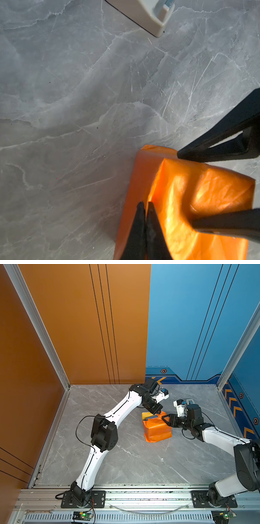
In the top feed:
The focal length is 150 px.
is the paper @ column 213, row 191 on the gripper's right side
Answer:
yes
